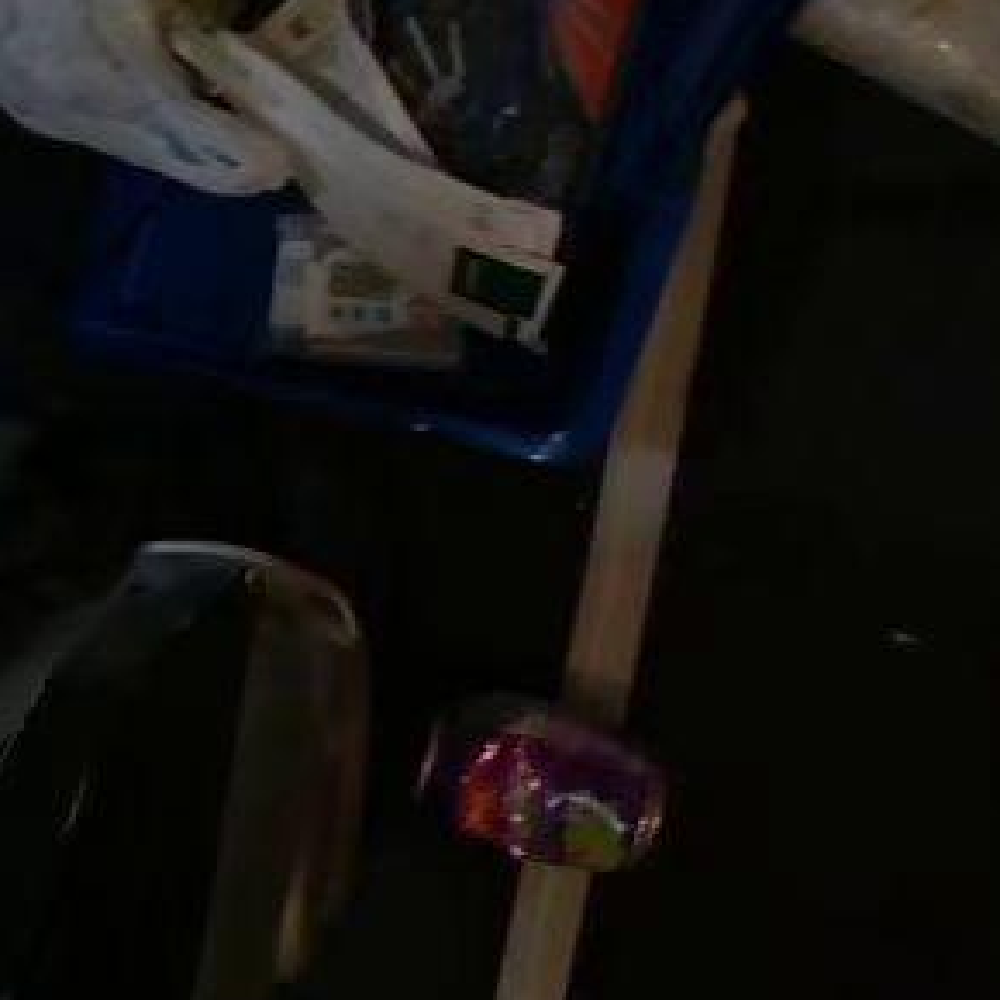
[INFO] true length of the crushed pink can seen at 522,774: 109 mm
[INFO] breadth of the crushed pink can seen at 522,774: 63 mm
